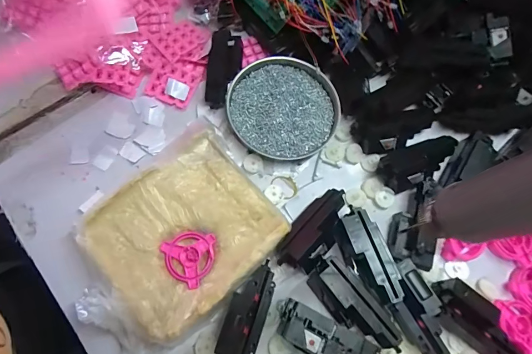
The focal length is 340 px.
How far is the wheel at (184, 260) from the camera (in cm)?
35.4
